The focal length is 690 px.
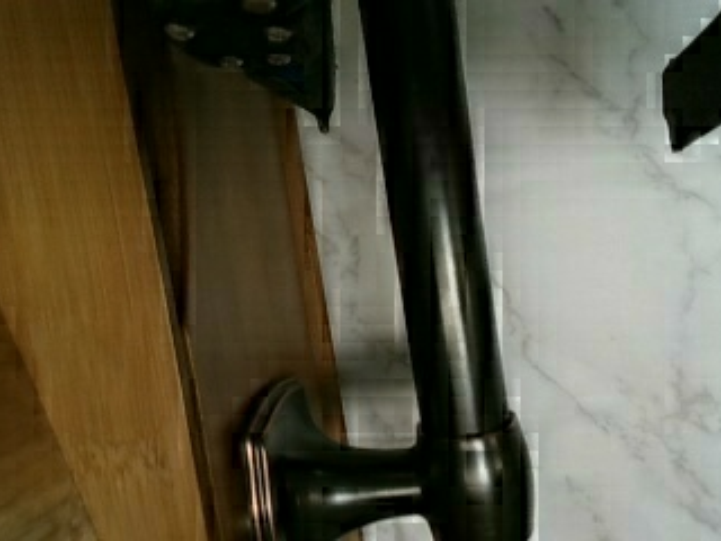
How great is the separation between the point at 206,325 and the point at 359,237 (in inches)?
4.19

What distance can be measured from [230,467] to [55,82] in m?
0.08

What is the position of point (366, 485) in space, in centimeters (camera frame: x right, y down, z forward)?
(0.1, 5.2, 16.9)

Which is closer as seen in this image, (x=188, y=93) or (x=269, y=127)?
(x=188, y=93)

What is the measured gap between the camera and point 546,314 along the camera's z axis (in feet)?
0.79

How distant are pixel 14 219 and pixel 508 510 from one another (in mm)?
121

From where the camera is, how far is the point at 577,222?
233 millimetres

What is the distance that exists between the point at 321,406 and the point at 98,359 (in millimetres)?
108

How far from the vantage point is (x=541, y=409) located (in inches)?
9.62

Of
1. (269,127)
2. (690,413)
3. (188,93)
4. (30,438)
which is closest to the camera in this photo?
(30,438)

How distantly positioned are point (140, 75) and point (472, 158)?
0.07 m

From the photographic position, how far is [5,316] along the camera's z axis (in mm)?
127

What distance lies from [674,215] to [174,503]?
0.591 feet

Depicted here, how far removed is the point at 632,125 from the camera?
226 millimetres

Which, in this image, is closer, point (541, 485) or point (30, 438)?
point (30, 438)

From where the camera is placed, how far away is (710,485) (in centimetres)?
23.8

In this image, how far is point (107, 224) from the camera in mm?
123

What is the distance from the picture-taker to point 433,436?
166 mm

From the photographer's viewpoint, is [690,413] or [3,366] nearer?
[3,366]

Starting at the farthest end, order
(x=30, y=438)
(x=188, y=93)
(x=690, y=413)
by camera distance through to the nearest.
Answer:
1. (x=690, y=413)
2. (x=188, y=93)
3. (x=30, y=438)

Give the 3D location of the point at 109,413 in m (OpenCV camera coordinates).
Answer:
(-0.046, 0.026, 0.127)

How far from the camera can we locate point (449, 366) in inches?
6.37

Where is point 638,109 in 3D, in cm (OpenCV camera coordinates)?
(9.0, -5.2, 22.5)
